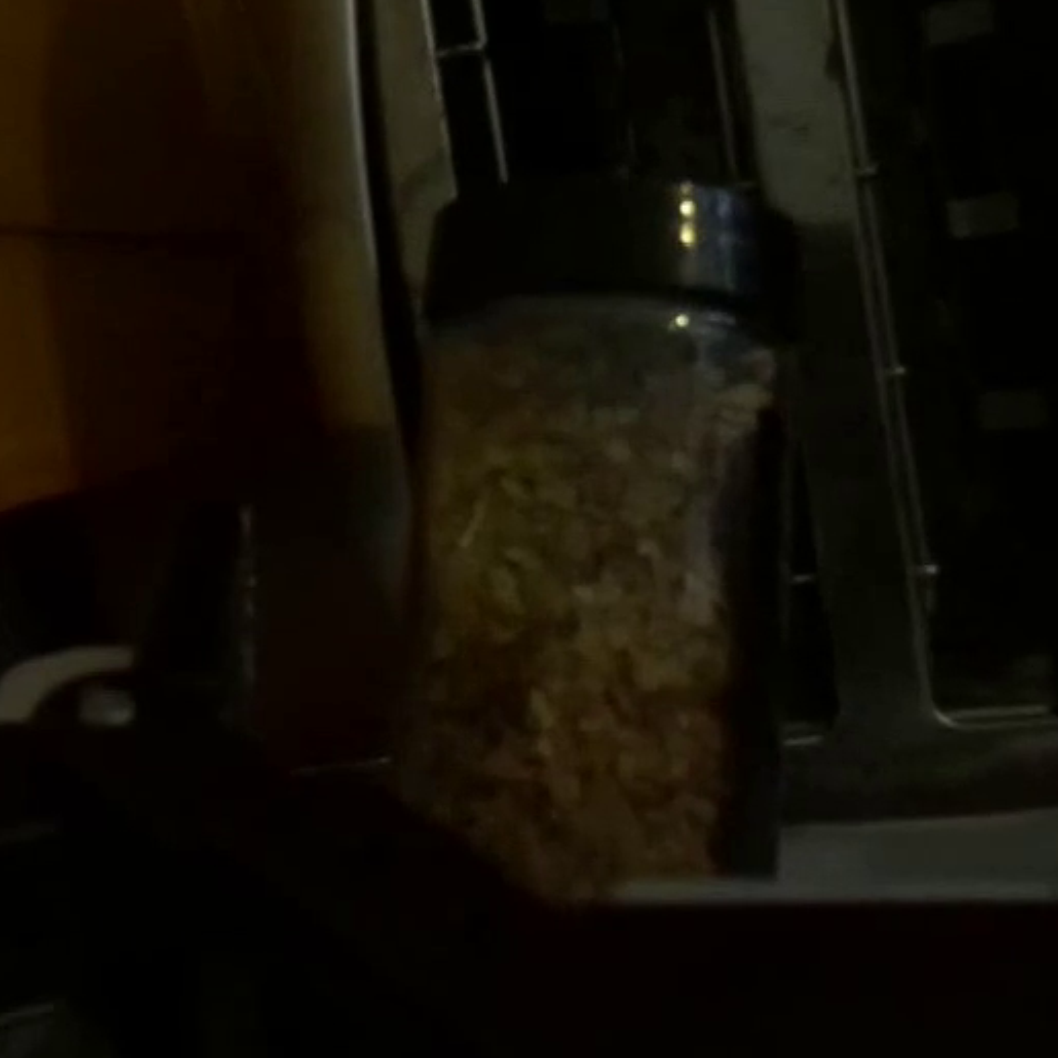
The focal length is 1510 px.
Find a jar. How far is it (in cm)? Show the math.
Location: (598, 584)
Endpoints: (418, 533), (779, 548)
Apparent span = sqrt((779 - 418)^2 + (548 - 533)^2) = 361 px
Actual span ≈ 4.0 cm
Depth = focal length * actual span / apparent span = 1510 * 4.0 / 361 = 16.7 cm
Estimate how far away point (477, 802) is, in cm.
15.9
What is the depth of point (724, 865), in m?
0.157
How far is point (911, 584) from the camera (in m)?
0.193
